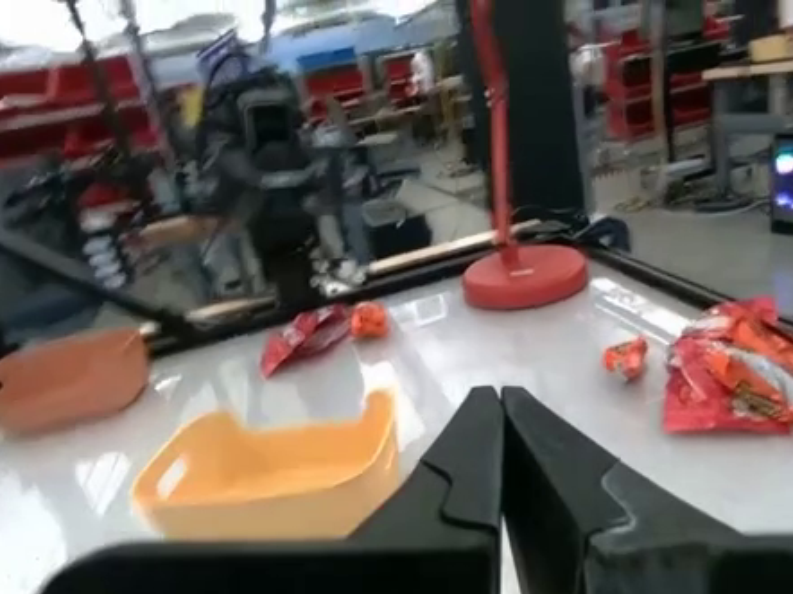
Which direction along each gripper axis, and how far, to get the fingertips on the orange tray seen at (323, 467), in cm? 9.5 left; 17.6 down; 24.2 forward
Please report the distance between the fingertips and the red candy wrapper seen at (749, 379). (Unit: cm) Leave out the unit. 32.6
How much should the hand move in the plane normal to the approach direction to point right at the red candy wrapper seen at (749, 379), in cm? 18.5 right; 11.1 down
